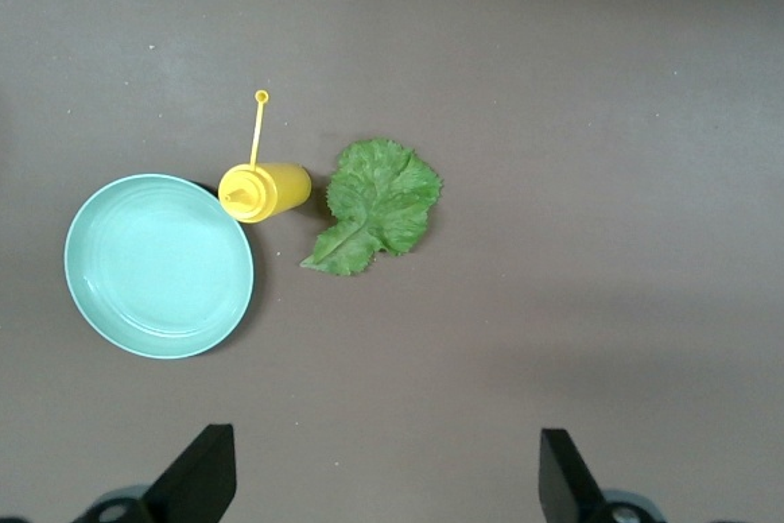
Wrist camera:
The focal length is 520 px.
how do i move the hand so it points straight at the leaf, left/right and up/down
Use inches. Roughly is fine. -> left by 1 / up by 3
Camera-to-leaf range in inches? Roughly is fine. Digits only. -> 21
